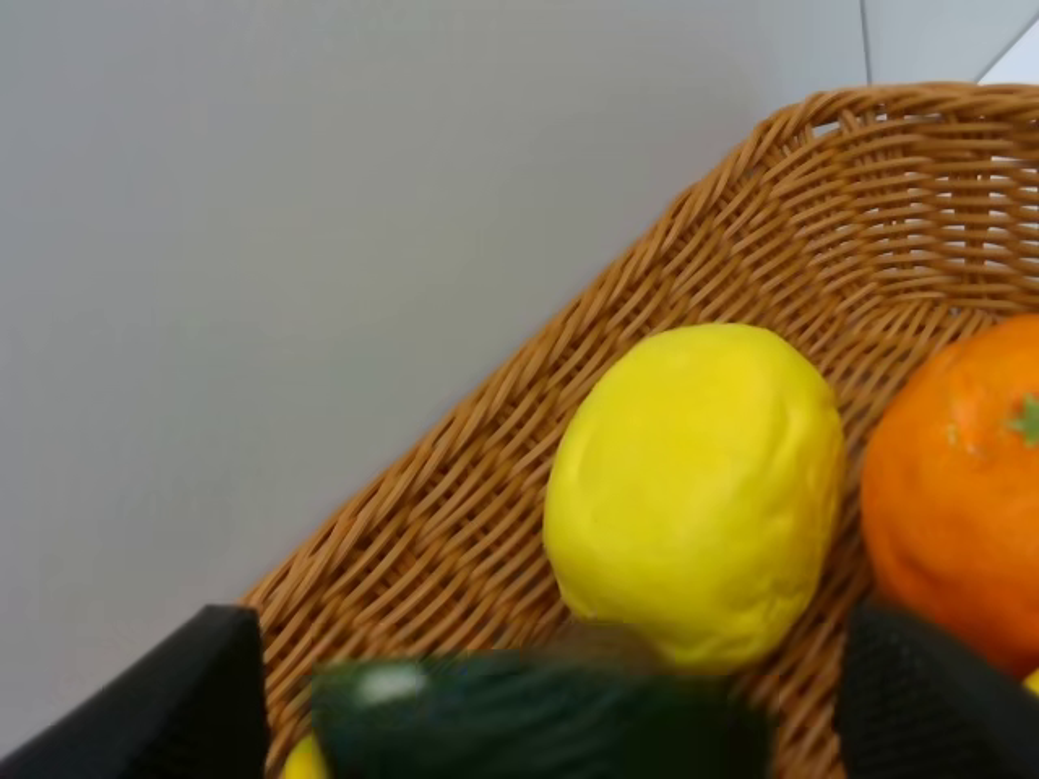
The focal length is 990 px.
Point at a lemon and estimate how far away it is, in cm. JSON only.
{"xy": [698, 469], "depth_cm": 19.4}
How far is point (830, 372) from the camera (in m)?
0.279
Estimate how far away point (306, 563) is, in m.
0.218
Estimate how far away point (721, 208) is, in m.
0.275
